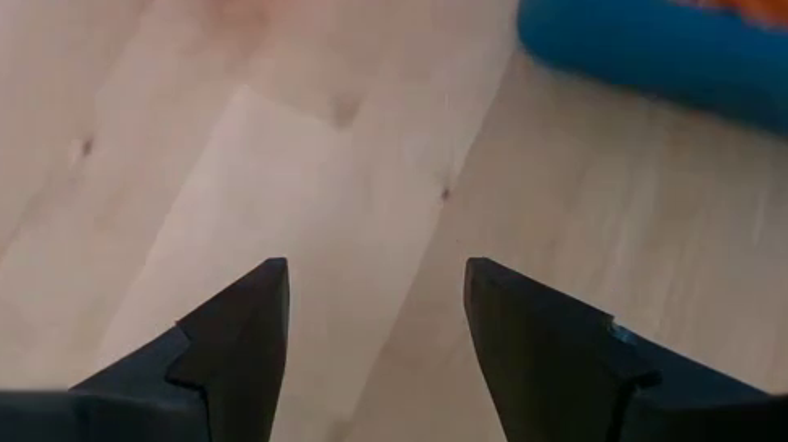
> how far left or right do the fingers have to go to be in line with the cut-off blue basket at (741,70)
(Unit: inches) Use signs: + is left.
-5.0
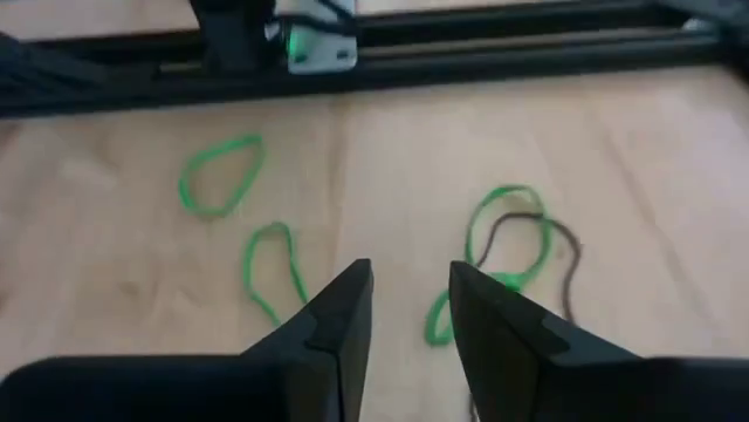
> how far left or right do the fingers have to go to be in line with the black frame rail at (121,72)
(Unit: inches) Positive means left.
7.8
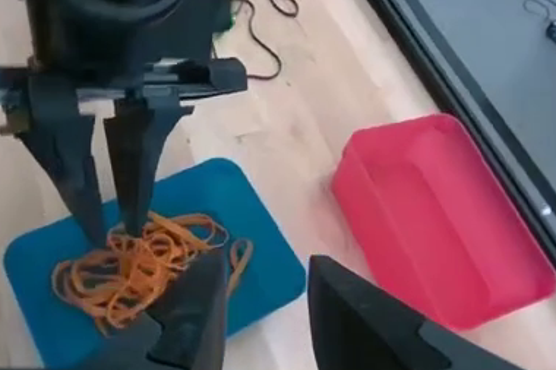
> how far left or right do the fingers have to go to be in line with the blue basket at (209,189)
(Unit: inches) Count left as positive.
1.0
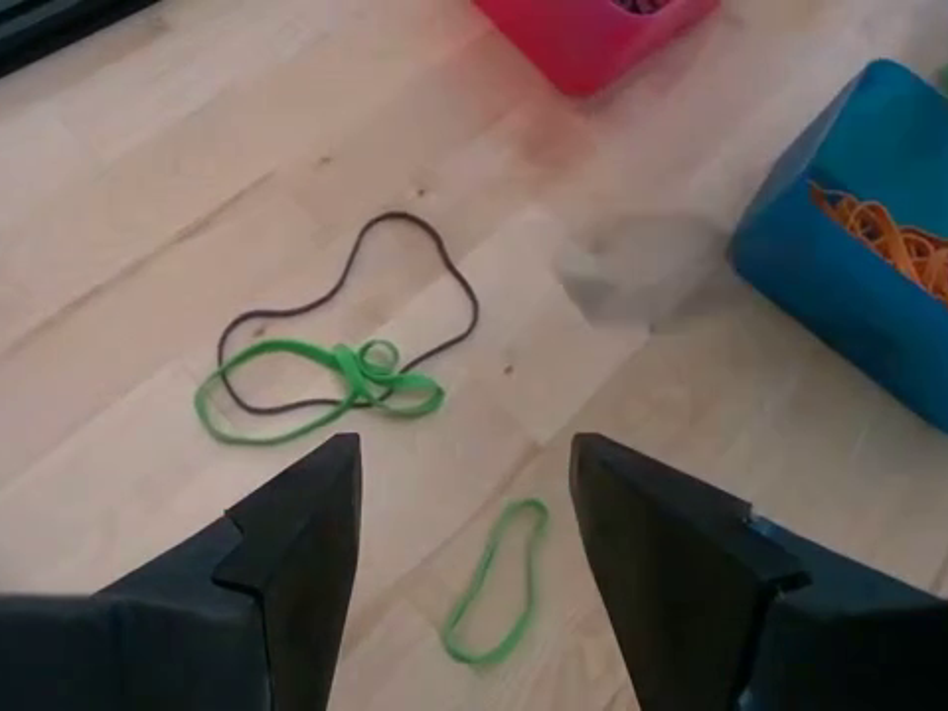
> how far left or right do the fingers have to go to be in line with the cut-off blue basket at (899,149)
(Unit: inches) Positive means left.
-10.6
